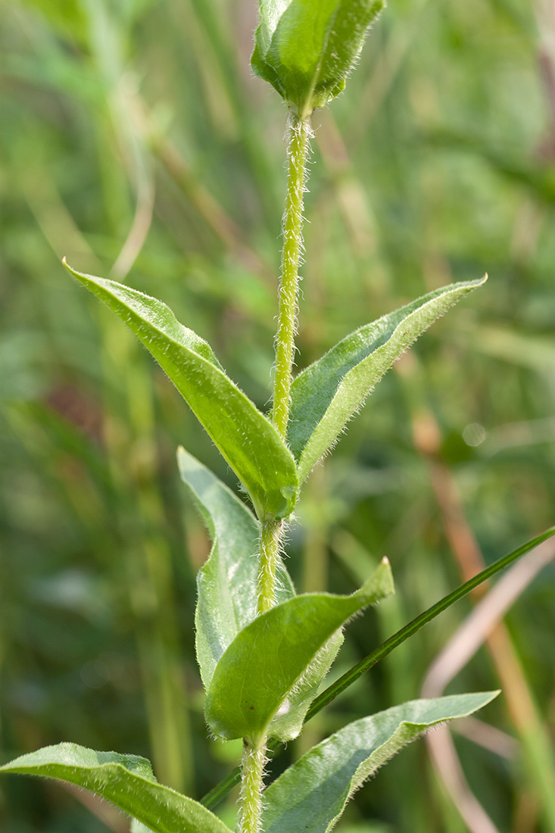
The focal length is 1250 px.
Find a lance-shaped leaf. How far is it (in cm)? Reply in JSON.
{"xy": [210, 397], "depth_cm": 24.2}
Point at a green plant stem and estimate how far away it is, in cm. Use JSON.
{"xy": [289, 271], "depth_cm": 24.8}
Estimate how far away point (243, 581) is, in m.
0.288
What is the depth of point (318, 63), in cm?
24.6
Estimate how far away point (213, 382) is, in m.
0.238
